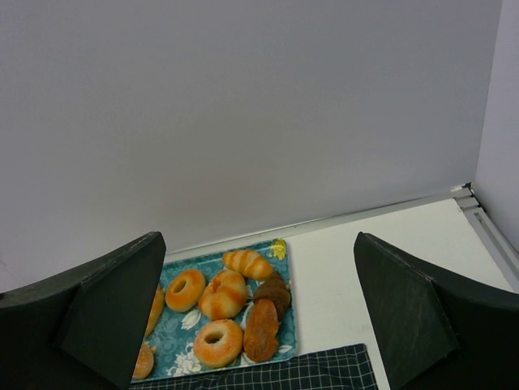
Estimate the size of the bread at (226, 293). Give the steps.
True size ≈ 10.1 cm
Edges: (209, 317), (240, 275)
Apparent size = √((240 - 209)² + (317 - 275)²) = 52 px
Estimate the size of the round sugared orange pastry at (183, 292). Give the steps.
True size ≈ 9.8 cm
Edges: (169, 307), (202, 274)
Apparent size = √((202 - 169)² + (307 - 274)²) = 47 px
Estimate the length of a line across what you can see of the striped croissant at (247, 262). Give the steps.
True size ≈ 5.7 cm
Edges: (242, 274), (254, 250)
Apparent size = √((254 - 242)² + (274 - 250)²) = 27 px
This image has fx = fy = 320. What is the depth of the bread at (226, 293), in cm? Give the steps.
Depth = focal length × true size / apparent size = 320 × 10.1 / 52 = 62.2 cm
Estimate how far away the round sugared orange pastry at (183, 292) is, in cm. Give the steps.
Depth = focal length × true size / apparent size = 320 × 9.8 / 47 = 66.7 cm
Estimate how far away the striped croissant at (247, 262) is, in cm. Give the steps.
Depth = focal length × true size / apparent size = 320 × 5.7 / 27 = 67.6 cm
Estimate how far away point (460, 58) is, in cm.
50.6
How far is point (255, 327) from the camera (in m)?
0.557
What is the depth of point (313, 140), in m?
0.609
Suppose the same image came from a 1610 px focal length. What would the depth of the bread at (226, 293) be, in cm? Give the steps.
Depth = focal length × true size / apparent size = 1610 × 10.1 / 52 = 312.7 cm
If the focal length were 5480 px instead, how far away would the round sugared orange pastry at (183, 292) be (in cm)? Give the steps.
Depth = focal length × true size / apparent size = 5480 × 9.8 / 47 = 1142.6 cm
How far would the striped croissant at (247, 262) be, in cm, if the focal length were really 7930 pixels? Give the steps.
Depth = focal length × true size / apparent size = 7930 × 5.7 / 27 = 1674.1 cm
